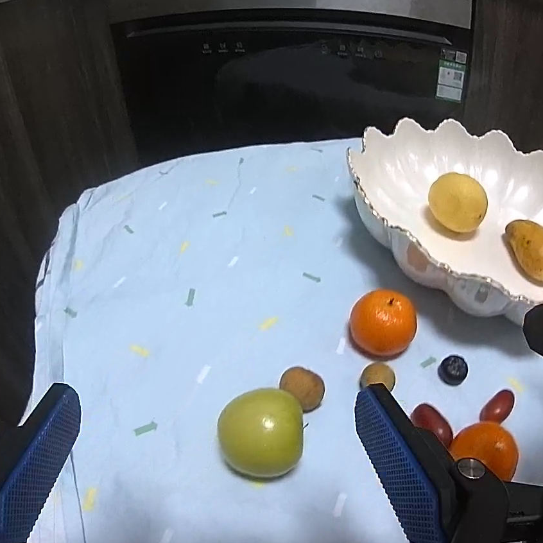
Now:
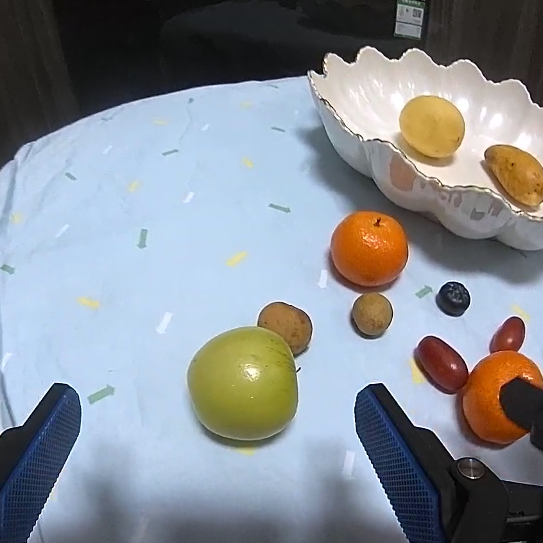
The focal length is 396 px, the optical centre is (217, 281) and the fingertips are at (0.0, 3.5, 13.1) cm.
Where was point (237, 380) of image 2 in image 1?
[256, 427]
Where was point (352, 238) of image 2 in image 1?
[367, 314]
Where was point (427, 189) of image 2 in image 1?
[438, 272]
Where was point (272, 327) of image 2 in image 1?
[289, 389]
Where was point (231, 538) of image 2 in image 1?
out of view
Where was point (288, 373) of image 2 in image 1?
[297, 424]
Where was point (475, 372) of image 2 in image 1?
[458, 438]
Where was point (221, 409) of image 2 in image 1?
[241, 449]
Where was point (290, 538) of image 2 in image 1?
out of view
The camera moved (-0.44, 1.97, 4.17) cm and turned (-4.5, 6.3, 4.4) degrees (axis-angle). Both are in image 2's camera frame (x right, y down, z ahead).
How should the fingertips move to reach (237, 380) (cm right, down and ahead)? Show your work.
In image 1: (256, 427)
Lens distortion: too large to triangulate
Depth by eye ≈ 14.3 cm
Right of the camera = (x - centre x) · depth / focal length = (237 - 217) · 14.3 / 396 = 0.7 cm
Down from the camera = (y - centre y) · depth / focal length = (380 - 281) · 14.3 / 396 = 3.6 cm
Offset = (right, down, depth) - fingertips = (0.7, 3.6, 14.3) - (0.0, 3.5, 13.1) = (0.7, 0.1, 1.2) cm
Is that point where the fingertips would close? maybe
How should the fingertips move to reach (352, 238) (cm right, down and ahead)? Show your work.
In image 1: (367, 314)
Lens distortion: too large to triangulate
Depth by eye ≈ 20.8 cm
Right of the camera ≈ 7.4 cm
Down from the camera ≈ -2.4 cm
Offset = (right, down, depth) - fingertips = (7.4, -2.4, 20.8) - (0.0, 3.5, 13.1) = (7.4, -5.9, 7.7) cm
Is that point where the fingertips would close? no
